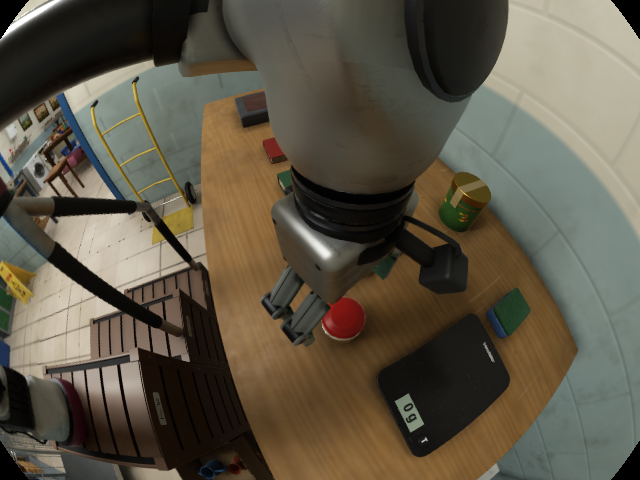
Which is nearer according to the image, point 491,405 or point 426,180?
point 491,405

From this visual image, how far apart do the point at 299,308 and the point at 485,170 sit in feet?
1.953

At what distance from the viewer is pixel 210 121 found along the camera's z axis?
79.1 centimetres

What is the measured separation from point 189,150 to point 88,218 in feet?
5.803

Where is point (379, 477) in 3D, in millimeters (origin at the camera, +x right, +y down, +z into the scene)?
(89, 354, 197)

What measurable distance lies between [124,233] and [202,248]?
99.2 centimetres

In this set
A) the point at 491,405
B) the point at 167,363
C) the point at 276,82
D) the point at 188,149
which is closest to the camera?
the point at 276,82

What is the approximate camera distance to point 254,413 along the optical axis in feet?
0.862

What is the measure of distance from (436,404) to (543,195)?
48.4 cm

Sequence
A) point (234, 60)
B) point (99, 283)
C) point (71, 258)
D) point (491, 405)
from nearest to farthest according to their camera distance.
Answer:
point (234, 60) < point (71, 258) < point (491, 405) < point (99, 283)

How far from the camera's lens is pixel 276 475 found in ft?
0.662

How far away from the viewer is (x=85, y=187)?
210.2 cm

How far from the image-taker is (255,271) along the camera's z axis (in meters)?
0.403

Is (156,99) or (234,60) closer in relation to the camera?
(234,60)

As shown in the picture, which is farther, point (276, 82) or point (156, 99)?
point (156, 99)

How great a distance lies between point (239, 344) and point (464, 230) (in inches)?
20.14

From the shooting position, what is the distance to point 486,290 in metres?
0.369

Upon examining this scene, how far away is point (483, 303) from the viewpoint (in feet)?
1.161

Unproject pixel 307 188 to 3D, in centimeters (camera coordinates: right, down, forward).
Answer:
(-0.6, -2.3, 9.9)

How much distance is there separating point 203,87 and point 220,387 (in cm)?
181.2

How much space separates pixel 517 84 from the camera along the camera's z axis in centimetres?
27.6

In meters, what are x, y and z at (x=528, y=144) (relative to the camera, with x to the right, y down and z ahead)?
(0.465, -0.213, 0.323)

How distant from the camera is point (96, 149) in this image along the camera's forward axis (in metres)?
1.094
